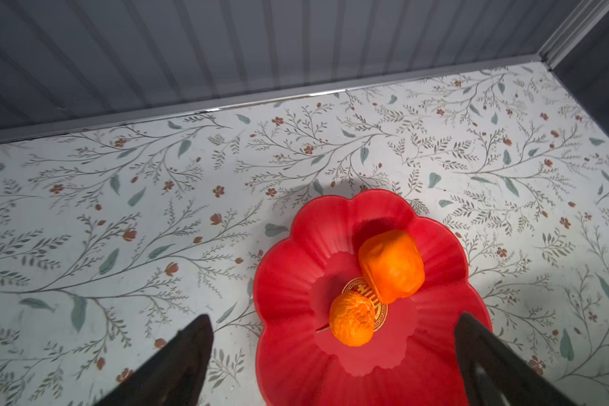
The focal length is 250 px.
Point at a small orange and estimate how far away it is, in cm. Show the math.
Position in the image: (350, 320)
Edge pixels: (329, 318), (374, 318)
Size in pixels = 374 − 329 = 45 px
Physical size ≈ 4.7 cm
Distance = focal length × physical size / size in pixels = 250 × 4.7 / 45 = 26.1 cm
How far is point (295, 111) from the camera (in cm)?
42.8
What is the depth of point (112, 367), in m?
0.257
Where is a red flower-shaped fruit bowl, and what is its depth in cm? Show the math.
Position in the image: (403, 368)
Edge pixels: (253, 297), (480, 297)
Size in pixels = 480 − 253 = 227 px
Physical size ≈ 24.6 cm
Distance = focal length × physical size / size in pixels = 250 × 24.6 / 227 = 27.1 cm
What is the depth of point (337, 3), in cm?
37.4
